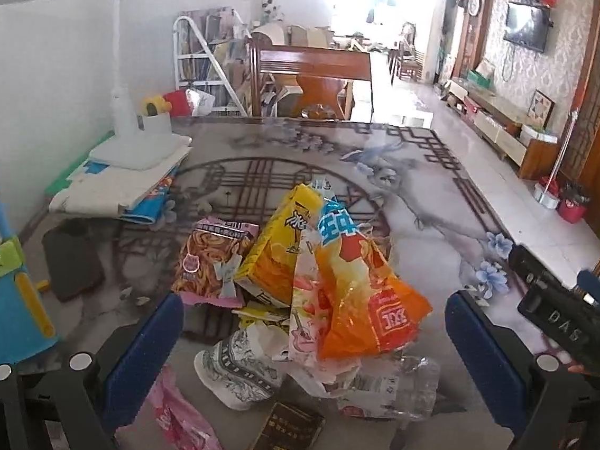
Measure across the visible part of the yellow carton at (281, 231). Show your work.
True size ≈ 13.3 cm
Endpoints: (259, 299), (297, 184)
Size in the image = sqrt((297 - 259)^2 + (299 - 184)^2) = 121 px
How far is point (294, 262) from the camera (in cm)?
32.6
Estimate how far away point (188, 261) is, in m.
0.332
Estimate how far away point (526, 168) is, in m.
2.264
